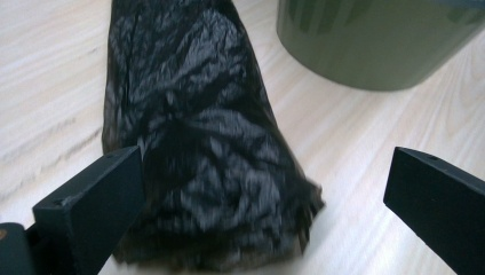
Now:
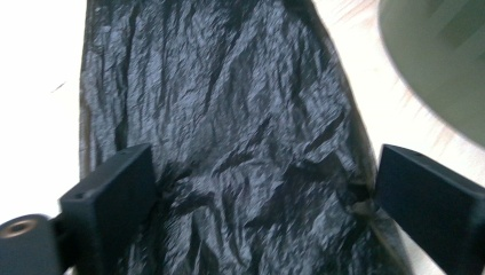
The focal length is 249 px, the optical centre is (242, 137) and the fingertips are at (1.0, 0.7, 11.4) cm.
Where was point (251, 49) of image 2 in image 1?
[199, 30]
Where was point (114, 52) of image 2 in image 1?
[126, 28]
